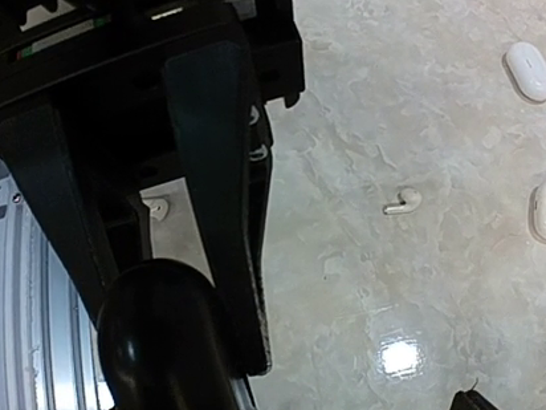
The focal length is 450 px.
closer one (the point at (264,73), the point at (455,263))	the point at (264,73)
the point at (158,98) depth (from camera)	4.7 inches
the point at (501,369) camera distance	11.7 inches
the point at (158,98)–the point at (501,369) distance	12.3 inches
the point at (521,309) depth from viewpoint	12.3 inches
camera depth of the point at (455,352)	12.1 inches
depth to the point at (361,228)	13.8 inches
